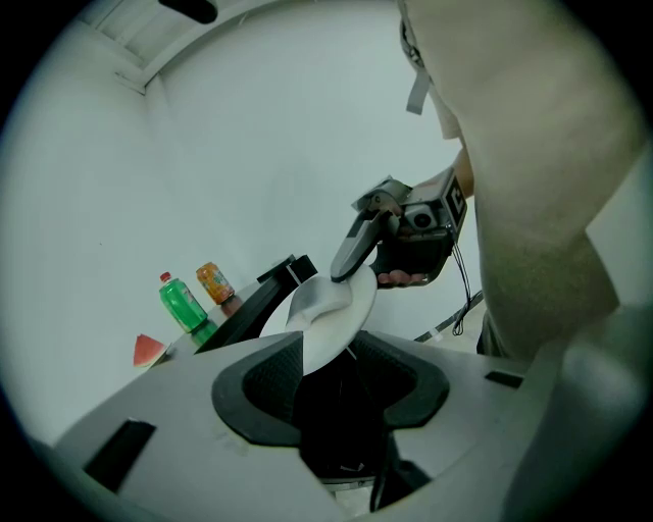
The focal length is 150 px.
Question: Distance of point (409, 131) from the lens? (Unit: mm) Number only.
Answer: 581

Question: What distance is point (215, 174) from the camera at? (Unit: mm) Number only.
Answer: 577

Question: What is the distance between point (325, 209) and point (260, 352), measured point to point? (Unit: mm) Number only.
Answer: 655

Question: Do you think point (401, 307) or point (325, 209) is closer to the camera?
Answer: point (325, 209)

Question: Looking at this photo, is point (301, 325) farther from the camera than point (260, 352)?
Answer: Yes.

